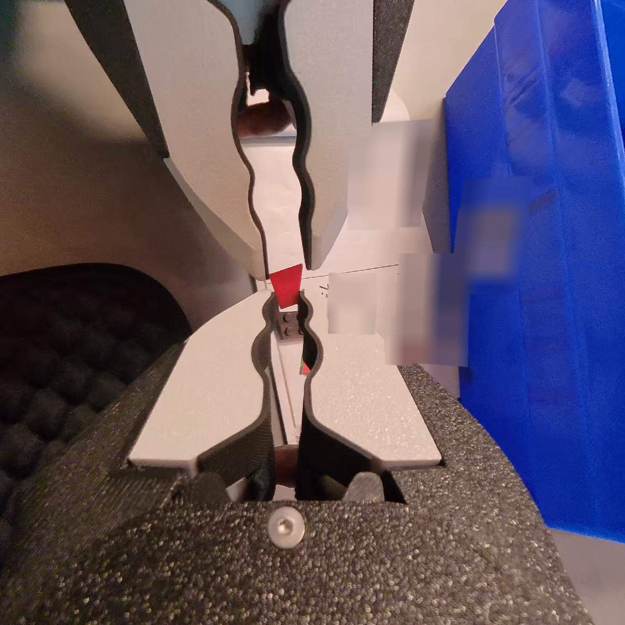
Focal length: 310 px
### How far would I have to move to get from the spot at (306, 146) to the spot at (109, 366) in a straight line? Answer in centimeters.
Around 12.3 cm

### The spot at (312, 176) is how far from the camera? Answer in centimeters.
Around 10.6 cm

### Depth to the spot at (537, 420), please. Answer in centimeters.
Around 15.2 cm

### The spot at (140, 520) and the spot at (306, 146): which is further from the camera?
The spot at (306, 146)

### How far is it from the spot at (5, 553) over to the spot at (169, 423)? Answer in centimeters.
Around 11.6 cm

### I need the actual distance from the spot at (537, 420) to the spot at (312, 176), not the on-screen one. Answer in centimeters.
Around 14.9 cm

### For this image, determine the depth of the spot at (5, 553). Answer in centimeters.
Around 11.0 cm

